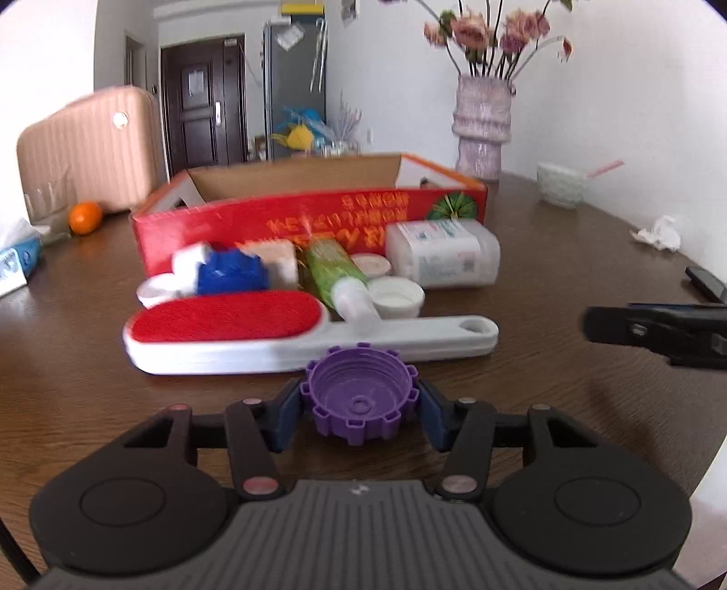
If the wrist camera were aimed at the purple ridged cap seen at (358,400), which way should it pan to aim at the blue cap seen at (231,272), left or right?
left
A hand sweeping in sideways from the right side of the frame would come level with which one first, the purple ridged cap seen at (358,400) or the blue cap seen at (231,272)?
the purple ridged cap
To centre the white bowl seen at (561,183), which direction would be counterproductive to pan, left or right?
left
